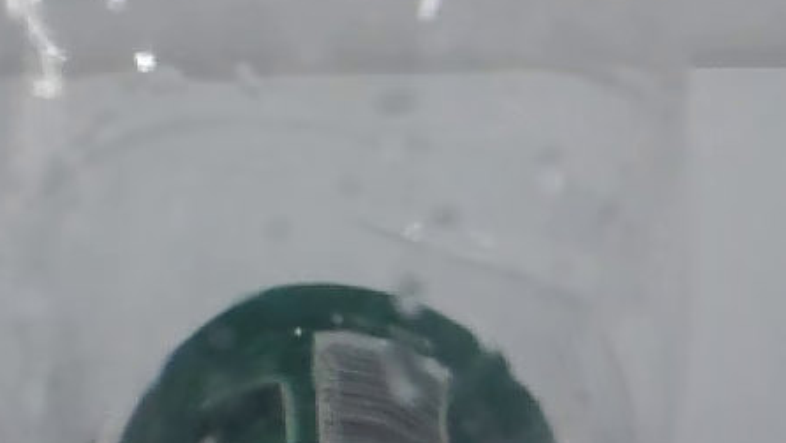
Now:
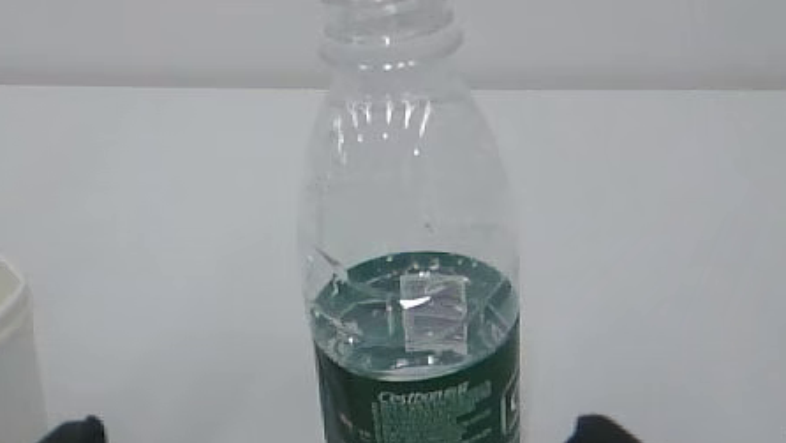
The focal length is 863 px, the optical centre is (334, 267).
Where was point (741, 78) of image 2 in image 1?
[708, 52]
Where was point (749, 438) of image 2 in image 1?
out of view
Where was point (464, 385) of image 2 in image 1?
out of view
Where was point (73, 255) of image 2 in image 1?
out of view
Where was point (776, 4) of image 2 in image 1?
out of view
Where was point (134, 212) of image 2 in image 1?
out of view
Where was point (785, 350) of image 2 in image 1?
out of view
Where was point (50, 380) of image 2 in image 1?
out of view
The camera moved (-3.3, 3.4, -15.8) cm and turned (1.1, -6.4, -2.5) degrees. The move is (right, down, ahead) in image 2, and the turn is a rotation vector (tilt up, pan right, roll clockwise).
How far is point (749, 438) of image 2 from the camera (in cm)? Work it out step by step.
Same point in image 1: out of view, so can't triangulate
Depth by eye ≈ 29.2 cm
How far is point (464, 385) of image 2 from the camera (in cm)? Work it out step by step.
Same point in image 1: out of view, so can't triangulate
Depth by eye ≈ 22.2 cm
